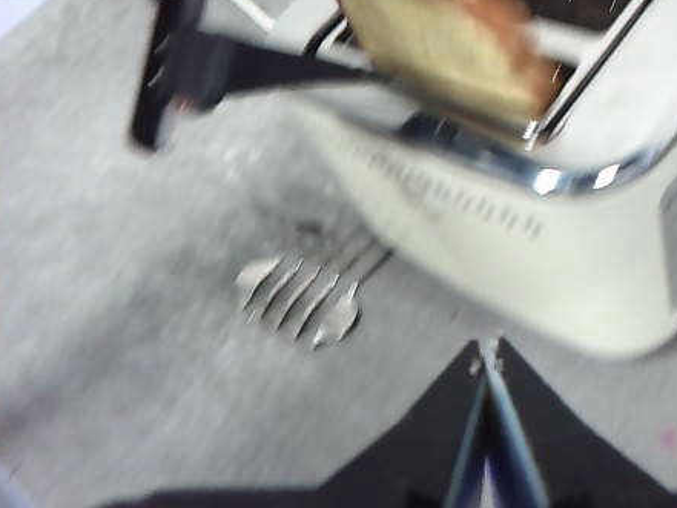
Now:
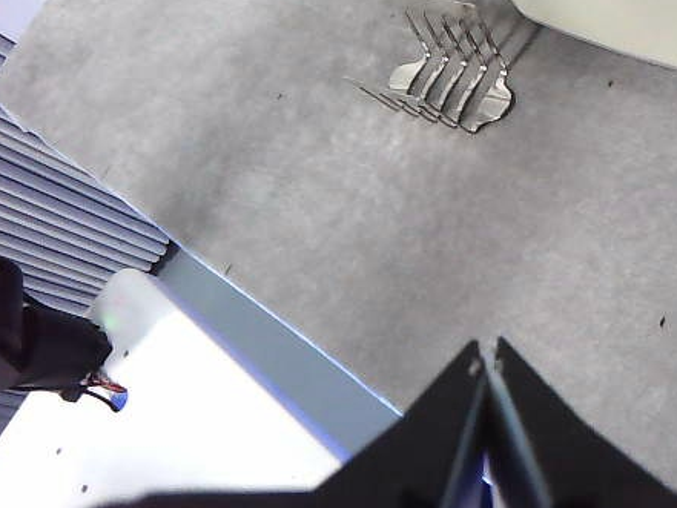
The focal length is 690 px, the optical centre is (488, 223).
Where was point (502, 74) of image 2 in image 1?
[351, 290]
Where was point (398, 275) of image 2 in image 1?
hidden
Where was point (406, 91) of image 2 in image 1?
[252, 291]
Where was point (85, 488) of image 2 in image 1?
out of view
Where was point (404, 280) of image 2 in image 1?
out of view
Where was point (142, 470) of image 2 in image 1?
out of view
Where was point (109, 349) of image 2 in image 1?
out of view
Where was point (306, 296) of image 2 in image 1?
out of view
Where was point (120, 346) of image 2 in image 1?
out of view
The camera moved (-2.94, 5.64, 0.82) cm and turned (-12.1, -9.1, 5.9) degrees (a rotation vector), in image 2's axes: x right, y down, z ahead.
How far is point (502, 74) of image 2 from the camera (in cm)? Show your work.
Same point in image 1: (351, 290)
Lens distortion: small
With the camera's turn undone = (351, 290) rotated by (12.1, 9.1, -5.9) degrees = (462, 152)
Disparity in y = 152 - 74 = 78 px
Pixels from centre = 152 - 223 = -71 px
Depth = (focal length * move down - pixels from centre * move ahead) / disparity = (690 * 5.64 - (-71) * 0.82) / 78 = (3891.6 - (-58.22)) / 78 = 3949.82 / 78 = 50.6 cm
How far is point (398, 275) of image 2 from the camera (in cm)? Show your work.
Same point in image 1: hidden, so can't triangulate
Depth by eye ≈ 48.4 cm
